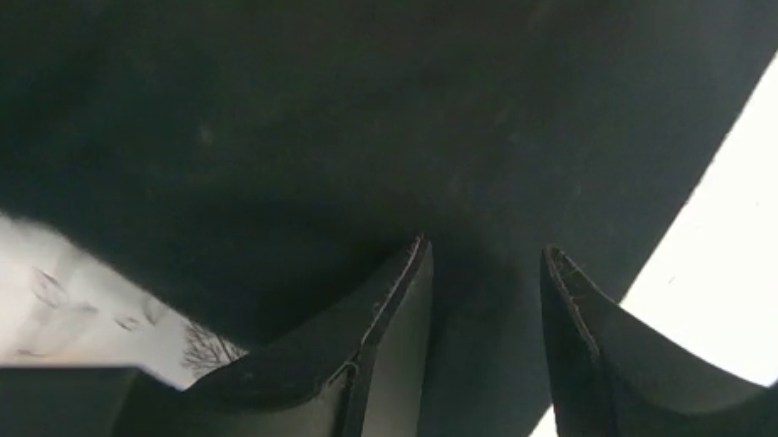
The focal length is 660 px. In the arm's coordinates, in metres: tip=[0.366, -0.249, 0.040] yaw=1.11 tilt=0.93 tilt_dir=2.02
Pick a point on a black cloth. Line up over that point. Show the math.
Black cloth: pixel (294, 21)
Where the gripper would land: (439, 244)
Error right in the image: about -0.035 m
Error up in the image: about 0.052 m
Image right, in the arm's axes = (cos(yaw), sin(yaw)) = (cos(1.11), sin(1.11)) = (0.445, 0.896)
Image up, in the arm's axes = (-sin(yaw), cos(yaw)) = (-0.896, 0.445)
Move = error right * image right + error up * image up = -0.035 * (0.445, 0.896) + 0.052 * (-0.896, 0.445) = (-0.062, -0.008) m
New position = tip + move = (0.366, -0.249) + (-0.062, -0.008) = (0.304, -0.257) m
Distance to move = sqrt((-0.062)^2 + (-0.008)^2) = 0.063 m
Lined up already (within 0.02 m)? 0.063 >= 0.02, so no
